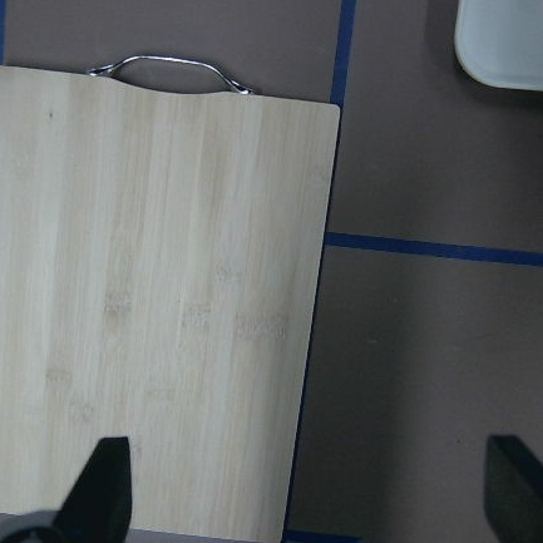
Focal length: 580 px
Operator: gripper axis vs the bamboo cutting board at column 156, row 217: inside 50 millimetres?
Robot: No.
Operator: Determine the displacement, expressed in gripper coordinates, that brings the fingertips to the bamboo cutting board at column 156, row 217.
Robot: Left 87 millimetres, up 47 millimetres and forward 259 millimetres.
